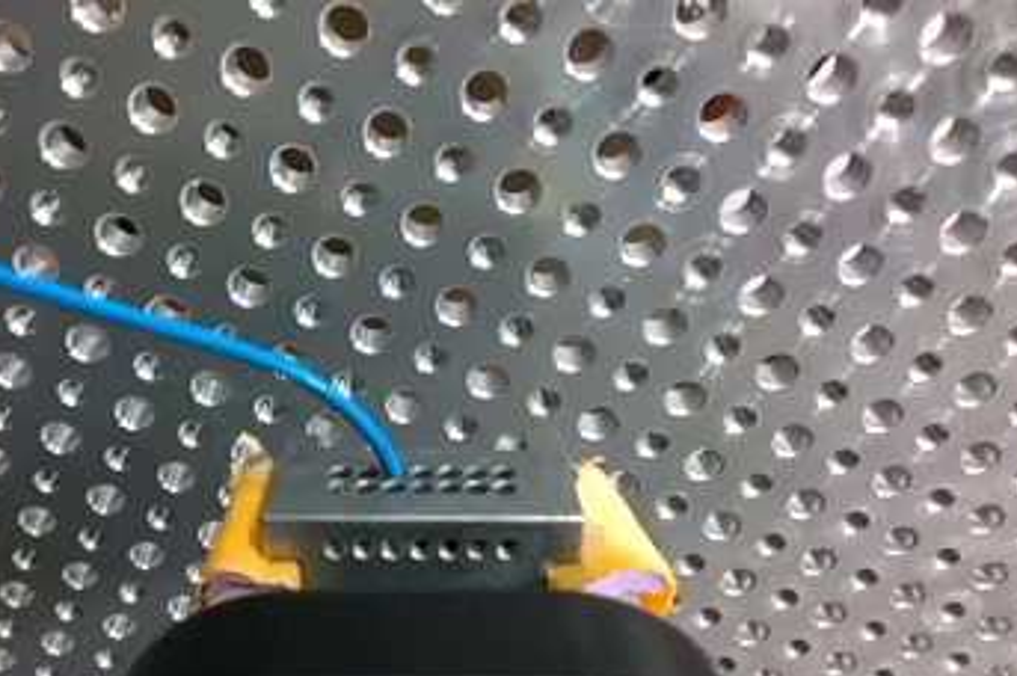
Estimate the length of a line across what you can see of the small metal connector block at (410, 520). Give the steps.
Physical size ≈ 3.9 cm
Edges: (265, 520), (582, 520)
Apparent size = 582 - 265 = 317 px
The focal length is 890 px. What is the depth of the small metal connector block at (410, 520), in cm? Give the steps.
Depth = focal length × physical size / apparent size = 890 × 3.9 / 317 = 10.9 cm
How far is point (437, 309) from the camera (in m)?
0.192
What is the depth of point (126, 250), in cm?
18.8
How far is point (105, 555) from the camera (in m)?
0.232
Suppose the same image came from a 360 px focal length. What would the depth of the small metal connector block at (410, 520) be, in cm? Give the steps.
Depth = focal length × physical size / apparent size = 360 × 3.9 / 317 = 4.4 cm
